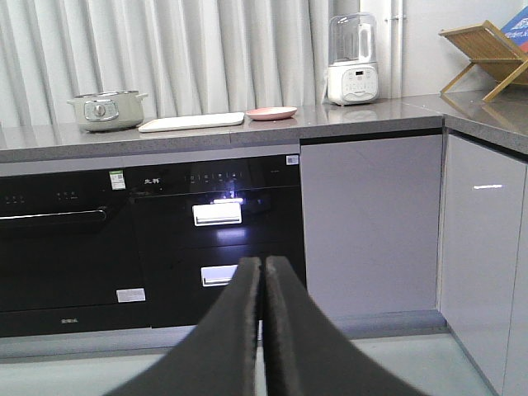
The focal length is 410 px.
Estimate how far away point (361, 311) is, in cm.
154.8
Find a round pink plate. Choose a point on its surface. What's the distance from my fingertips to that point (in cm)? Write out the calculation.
Where the fingertips would meet: at (263, 288), depth ≈ 12.0 cm
Round pink plate: at (283, 115), depth ≈ 150.2 cm
Forward = object depth - fingertip depth = 150.2 - 12.0 = 138.2 cm
Right of the fingertips ≈ 7.3 cm
Down from the fingertips ≈ -29.1 cm
Straight-line distance = √(forward² + right² + down²) = √(138.2² + 7.3² + (-29.1)²) = 141.4 cm
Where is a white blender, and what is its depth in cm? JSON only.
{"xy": [352, 66], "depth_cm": 168.8}
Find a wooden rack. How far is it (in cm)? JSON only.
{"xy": [488, 49], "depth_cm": 154.1}
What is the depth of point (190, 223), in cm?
143.9
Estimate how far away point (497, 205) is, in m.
1.053
